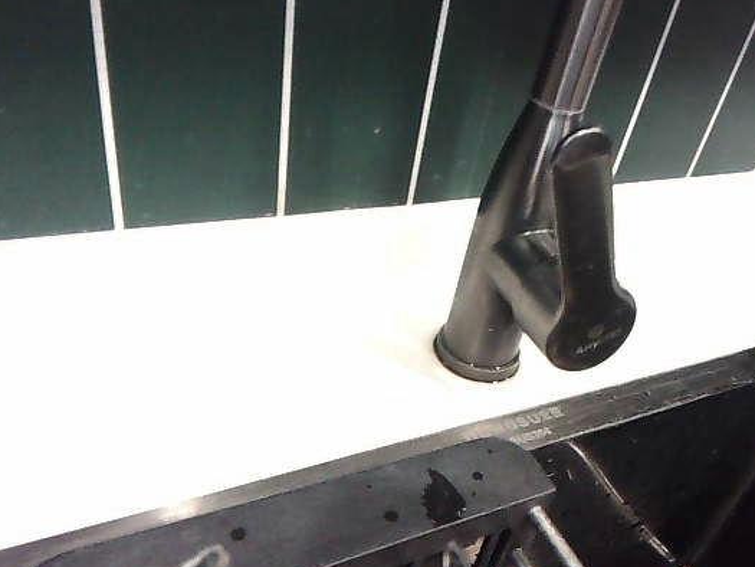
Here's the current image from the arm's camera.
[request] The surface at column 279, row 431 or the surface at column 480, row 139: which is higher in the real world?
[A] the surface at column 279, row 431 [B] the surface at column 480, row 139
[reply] B
